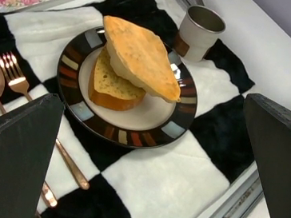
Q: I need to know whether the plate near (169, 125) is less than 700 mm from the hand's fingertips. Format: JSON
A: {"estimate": true}
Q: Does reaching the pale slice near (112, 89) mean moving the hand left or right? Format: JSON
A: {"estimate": "left"}
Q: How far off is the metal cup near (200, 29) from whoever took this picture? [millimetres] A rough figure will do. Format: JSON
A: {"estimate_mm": 534}
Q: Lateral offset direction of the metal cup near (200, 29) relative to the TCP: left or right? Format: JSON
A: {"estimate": "right"}
